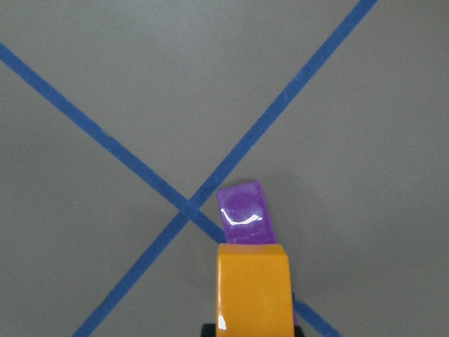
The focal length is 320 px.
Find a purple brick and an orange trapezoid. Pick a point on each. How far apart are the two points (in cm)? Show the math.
Purple brick: at (244, 213), depth ≈ 21.1 cm
Orange trapezoid: at (252, 287), depth ≈ 14.0 cm
Difference in the image plane ≈ 2.2 cm
Depth difference = 21.1 - 14.0 = 7.1 cm
Total distance = sqrt(difference in the image plane^2 + depth difference^2) = sqrt(2.2^2 + 7.1^2) = 7.4 cm
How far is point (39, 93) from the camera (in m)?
0.24
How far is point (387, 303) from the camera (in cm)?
23.3
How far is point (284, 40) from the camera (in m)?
0.23
